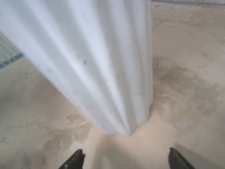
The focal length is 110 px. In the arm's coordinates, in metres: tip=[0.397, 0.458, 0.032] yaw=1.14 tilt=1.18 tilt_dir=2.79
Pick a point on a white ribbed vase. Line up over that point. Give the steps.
White ribbed vase: pixel (90, 58)
Going straight down, the gripper lands at: (127, 160)
Gap right in the picture ~ 0.000 m
Gap up in the picture ~ 0.019 m
Picture right, in the arm's axes = (cos(yaw), sin(yaw)) = (cos(1.14), sin(1.14)) = (0.418, 0.909)
Picture up, in the arm's axes = (-sin(yaw), cos(yaw)) = (-0.909, 0.418)
Move = gap right * picture right + gap up * picture up = 0.000 * (0.418, 0.909) + 0.019 * (-0.909, 0.418) = (-0.017, 0.008) m
New position = tip + move = (0.397, 0.458) + (-0.017, 0.008) = (0.380, 0.466) m
Distance to move = sqrt((-0.017)**2 + 0.008**2) = 0.019 m
Lined up before moving (within 0.02 m)? 0.019 < 0.02, so yes
